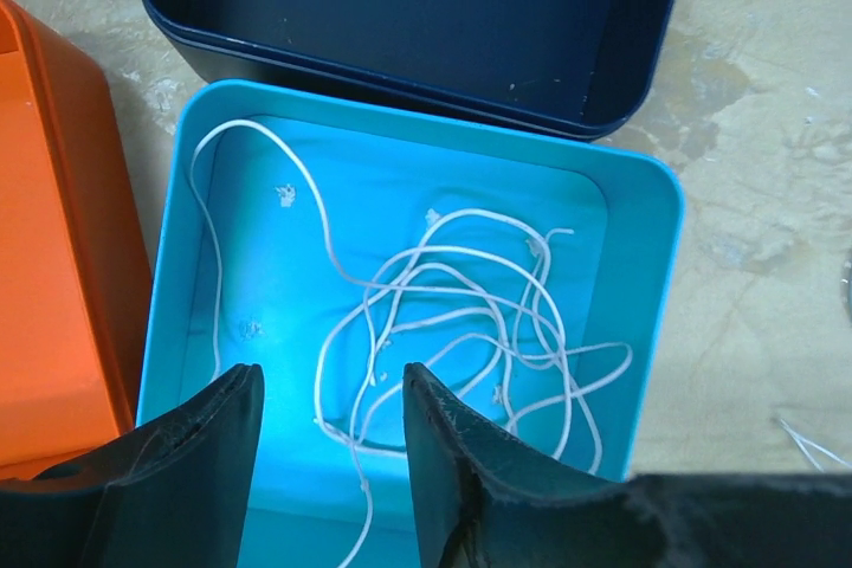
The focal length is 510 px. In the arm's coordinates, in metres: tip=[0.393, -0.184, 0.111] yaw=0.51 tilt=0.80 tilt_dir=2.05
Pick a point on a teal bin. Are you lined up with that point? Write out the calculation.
Teal bin: at (400, 165)
Where the gripper would land if it went straight down: (334, 337)
Gap right in the image: about 0.030 m
Gap up in the image: about 0.078 m
Image right, in the arm's axes = (cos(yaw), sin(yaw)) = (cos(0.51), sin(0.51)) = (0.873, 0.488)
Image up, in the arm's axes = (-sin(yaw), cos(yaw)) = (-0.488, 0.873)
Move = gap right * image right + gap up * image up = 0.030 * (0.873, 0.488) + 0.078 * (-0.488, 0.873) = (-0.012, 0.083) m
Goal = tip + move = (0.393, -0.184) + (-0.012, 0.083) = (0.381, -0.101) m
Distance to move = sqrt((-0.012)^2 + 0.083^2) = 0.084 m
Lined up (within 0.02 m)? 0.084 >= 0.02, so no
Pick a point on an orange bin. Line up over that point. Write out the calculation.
Orange bin: at (0, 275)
Where the gripper would land if it went straight down: (334, 337)
Gap right in the image: about -0.155 m
Gap up in the image: about 0.028 m
Image right, in the arm's axes = (cos(yaw), sin(yaw)) = (cos(0.51), sin(0.51)) = (0.873, 0.488)
Image up, in the arm's axes = (-sin(yaw), cos(yaw)) = (-0.488, 0.873)
Move = gap right * image right + gap up * image up = -0.155 * (0.873, 0.488) + 0.028 * (-0.488, 0.873) = (-0.149, -0.051) m
Goal = tip + move = (0.393, -0.184) + (-0.149, -0.051) = (0.244, -0.235) m
Distance to move = sqrt((-0.149)^2 + (-0.051)^2) = 0.157 m
Lined up to begin with (within 0.02 m)? 0.157 >= 0.02, so no
